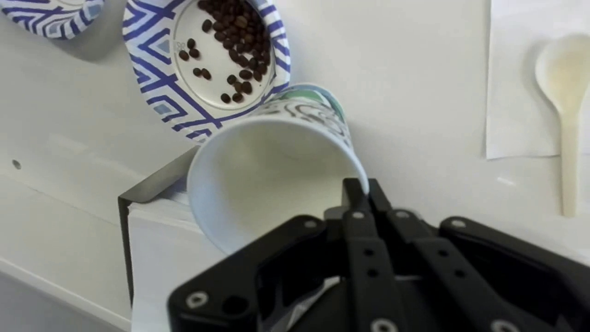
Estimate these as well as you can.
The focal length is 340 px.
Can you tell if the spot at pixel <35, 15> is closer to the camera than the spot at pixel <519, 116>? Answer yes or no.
No.
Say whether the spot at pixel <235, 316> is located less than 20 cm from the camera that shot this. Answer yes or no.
Yes.
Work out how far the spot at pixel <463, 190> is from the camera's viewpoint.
About 29.9 cm.
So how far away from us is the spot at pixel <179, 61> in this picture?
About 32.0 cm.
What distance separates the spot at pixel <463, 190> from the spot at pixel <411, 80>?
About 10.9 cm.
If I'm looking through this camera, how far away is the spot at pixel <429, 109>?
About 27.8 cm.
